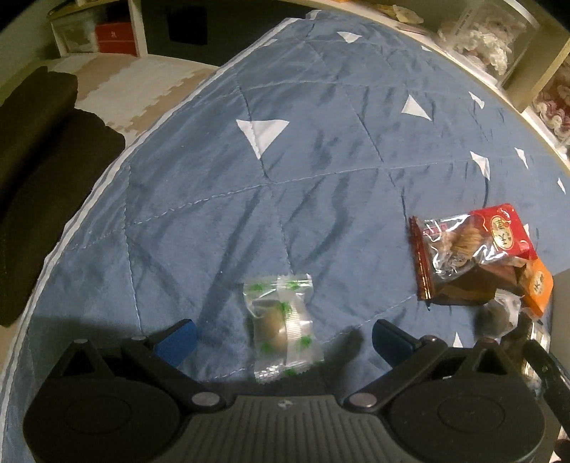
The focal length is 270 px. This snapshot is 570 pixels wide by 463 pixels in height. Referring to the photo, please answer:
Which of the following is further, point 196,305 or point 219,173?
point 219,173

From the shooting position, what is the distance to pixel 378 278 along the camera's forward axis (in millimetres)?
176

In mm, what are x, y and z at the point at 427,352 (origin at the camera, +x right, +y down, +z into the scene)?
(52, 33, 82)

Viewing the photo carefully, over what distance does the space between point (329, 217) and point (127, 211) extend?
0.14 metres

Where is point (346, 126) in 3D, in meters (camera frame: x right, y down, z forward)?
(0.054, -0.116, 0.205)

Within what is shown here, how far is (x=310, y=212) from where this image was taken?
0.576 ft

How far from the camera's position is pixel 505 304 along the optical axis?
16.0 centimetres

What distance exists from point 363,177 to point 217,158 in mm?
111

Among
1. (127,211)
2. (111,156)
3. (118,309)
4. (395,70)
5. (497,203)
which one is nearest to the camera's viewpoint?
(118,309)

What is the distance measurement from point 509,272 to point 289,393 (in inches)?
7.65

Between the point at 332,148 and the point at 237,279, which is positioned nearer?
the point at 237,279

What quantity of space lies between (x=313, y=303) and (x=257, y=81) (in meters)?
0.21

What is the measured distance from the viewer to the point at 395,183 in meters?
0.20

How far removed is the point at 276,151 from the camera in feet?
0.60

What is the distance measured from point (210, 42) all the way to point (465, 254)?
77.7 centimetres

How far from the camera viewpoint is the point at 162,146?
174 millimetres

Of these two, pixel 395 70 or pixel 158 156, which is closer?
pixel 158 156

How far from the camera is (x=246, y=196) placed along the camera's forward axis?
16.9 centimetres

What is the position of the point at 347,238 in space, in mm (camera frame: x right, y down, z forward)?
(43, -15, 177)

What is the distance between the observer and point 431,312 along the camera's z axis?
18.0 cm

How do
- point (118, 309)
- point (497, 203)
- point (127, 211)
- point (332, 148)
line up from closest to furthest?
1. point (118, 309)
2. point (127, 211)
3. point (332, 148)
4. point (497, 203)

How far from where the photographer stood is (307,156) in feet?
0.61

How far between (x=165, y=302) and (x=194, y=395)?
9.0 centimetres
